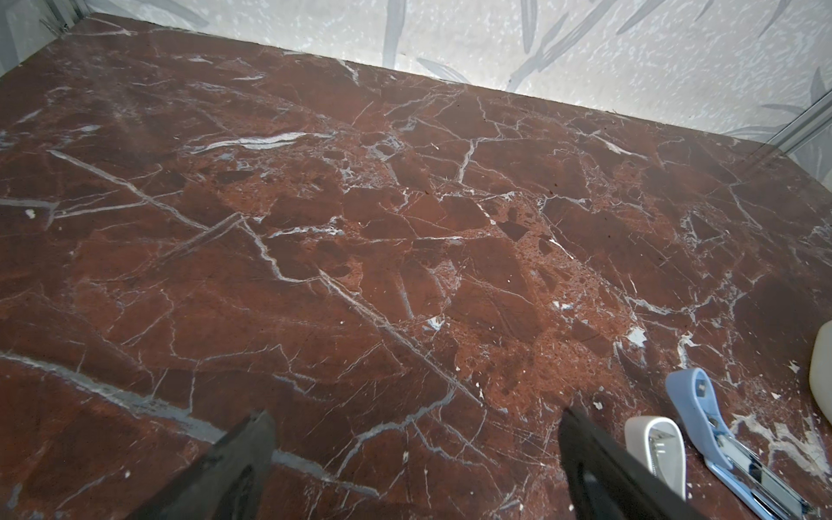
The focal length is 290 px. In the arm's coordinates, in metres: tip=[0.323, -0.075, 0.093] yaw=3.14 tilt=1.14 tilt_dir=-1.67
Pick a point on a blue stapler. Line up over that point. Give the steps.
Blue stapler: at (732, 461)
Spot straight below the gripper: (380, 459)
Gap right in the image ≈ 0.223 m
Gap up in the image ≈ -0.002 m
Image right, in the arm's axes = (cos(yaw), sin(yaw)) = (cos(3.14), sin(3.14)) = (-1.000, 0.002)
Image up, in the arm's axes = (-sin(yaw), cos(yaw)) = (-0.002, -1.000)
Move = gap right × image right + gap up × image up = 0.223 × (-1.000, 0.002) + (-0.002) × (-0.002, -1.000) = (-0.223, 0.002) m
Goal = tip + move = (0.323, -0.075) + (-0.223, 0.002) = (0.100, -0.073) m
Distance to move = √((-0.223)² + 0.002²) = 0.223 m
Lined up before the move (within 0.02 m)? 0.223 ≥ 0.02, so no
